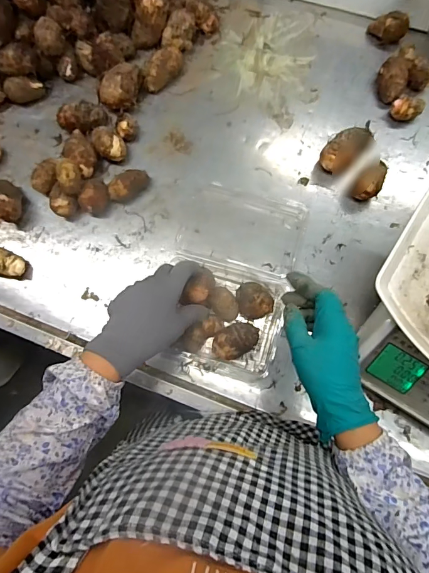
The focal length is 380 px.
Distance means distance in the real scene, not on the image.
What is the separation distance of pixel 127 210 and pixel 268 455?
0.420 m

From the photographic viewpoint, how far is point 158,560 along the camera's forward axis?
7.90 inches

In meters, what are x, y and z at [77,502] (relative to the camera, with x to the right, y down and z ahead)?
(-0.087, 0.138, 0.247)

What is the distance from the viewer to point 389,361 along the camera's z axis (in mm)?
488

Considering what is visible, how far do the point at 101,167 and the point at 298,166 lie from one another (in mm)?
311

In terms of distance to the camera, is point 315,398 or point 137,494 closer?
point 137,494

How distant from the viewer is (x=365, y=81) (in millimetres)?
627

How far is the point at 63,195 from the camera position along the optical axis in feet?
1.857

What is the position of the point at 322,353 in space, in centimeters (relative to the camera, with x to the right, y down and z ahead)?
(10.5, 6.5, 36.8)

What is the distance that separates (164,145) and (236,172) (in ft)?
0.408

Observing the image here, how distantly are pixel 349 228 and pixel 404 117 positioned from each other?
20.4cm

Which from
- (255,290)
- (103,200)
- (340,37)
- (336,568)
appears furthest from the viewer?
(340,37)

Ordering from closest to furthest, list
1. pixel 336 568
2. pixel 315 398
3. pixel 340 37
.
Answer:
pixel 336 568 < pixel 315 398 < pixel 340 37

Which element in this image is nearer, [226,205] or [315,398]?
[315,398]

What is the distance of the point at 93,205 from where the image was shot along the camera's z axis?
0.569 meters

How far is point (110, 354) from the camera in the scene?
39.4cm

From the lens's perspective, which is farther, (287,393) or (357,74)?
(357,74)

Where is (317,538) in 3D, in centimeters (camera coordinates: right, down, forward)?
(6.3, 15.5, 23.2)

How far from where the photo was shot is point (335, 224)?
0.579 metres

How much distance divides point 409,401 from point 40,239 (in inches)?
22.78

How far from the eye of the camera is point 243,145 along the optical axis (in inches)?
23.74

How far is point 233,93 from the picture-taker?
0.622 meters

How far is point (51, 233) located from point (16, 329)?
155mm
